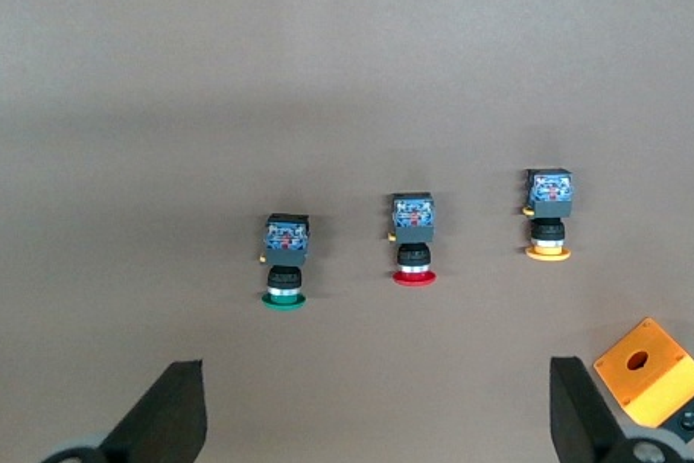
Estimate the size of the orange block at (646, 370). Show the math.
Actual span ≈ 7.8 cm
Edges: (620, 339), (680, 409)
Span in pixels = √((680 − 620)² + (409 − 339)²) = 92 px
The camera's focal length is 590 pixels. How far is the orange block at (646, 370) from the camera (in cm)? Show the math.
Depth = focal length × actual span / span in pixels = 590 × 7.8 / 92 = 50.0 cm
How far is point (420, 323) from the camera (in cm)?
54.3
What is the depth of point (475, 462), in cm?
57.1
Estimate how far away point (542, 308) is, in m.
0.547
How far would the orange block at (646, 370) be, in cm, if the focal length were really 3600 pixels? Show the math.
Depth = focal length × actual span / span in pixels = 3600 × 7.8 / 92 = 305.2 cm
